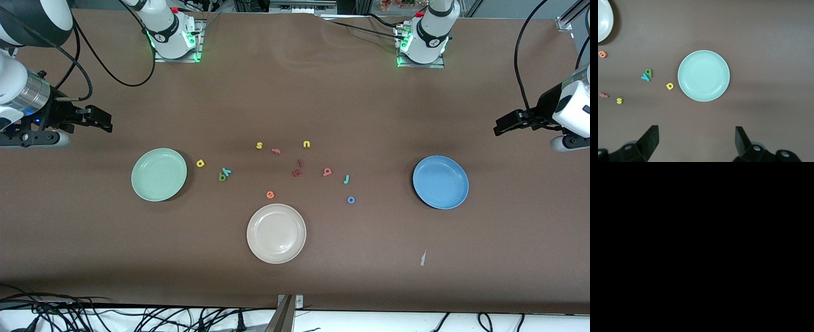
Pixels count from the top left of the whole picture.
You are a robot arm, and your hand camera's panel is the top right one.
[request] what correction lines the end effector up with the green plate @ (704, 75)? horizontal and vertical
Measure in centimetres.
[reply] right by 0.4 centimeters, up by 4.1 centimeters
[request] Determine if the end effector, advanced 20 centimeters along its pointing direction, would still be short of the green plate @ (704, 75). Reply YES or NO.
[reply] YES
